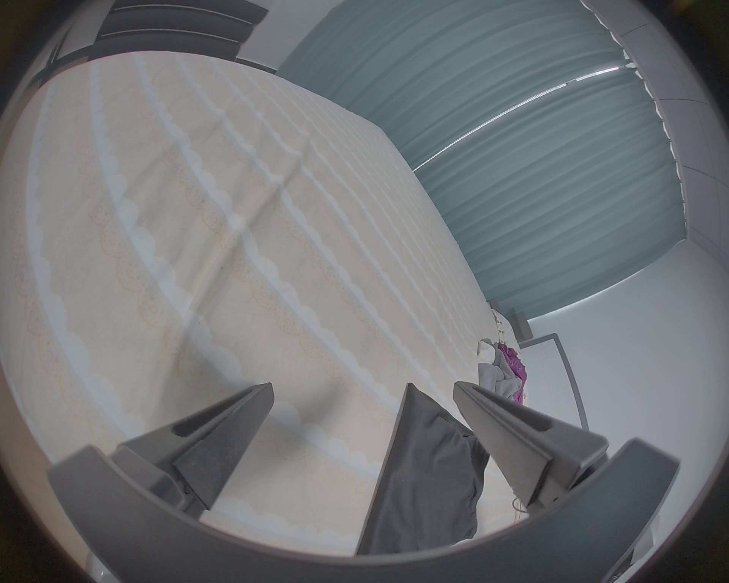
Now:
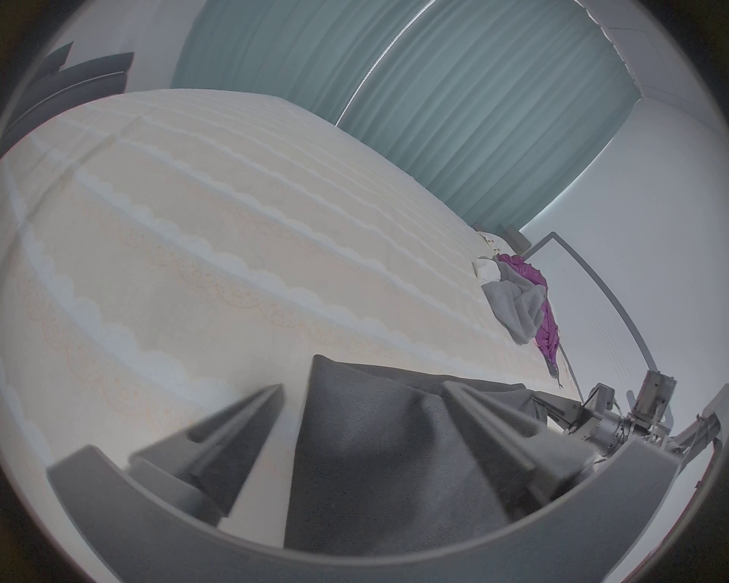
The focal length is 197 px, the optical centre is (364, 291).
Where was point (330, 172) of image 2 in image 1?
[417, 252]
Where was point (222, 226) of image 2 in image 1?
[381, 300]
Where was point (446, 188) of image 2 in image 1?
[481, 262]
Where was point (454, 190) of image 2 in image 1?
[487, 267]
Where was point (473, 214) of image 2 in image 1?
[494, 292]
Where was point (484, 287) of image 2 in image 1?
[479, 365]
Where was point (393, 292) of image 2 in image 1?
[435, 358]
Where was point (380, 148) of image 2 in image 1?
[442, 206]
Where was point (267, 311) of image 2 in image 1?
[397, 357]
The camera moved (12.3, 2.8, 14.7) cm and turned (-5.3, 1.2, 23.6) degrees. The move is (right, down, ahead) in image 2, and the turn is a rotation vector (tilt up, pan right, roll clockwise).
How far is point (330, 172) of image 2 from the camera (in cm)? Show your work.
Same point in image 1: (417, 252)
Lens distortion: too large to triangulate
Depth by eye ≈ 31.1 cm
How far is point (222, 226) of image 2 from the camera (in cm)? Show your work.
Same point in image 1: (381, 300)
Lens distortion: too large to triangulate
Depth by eye ≈ 12.5 cm
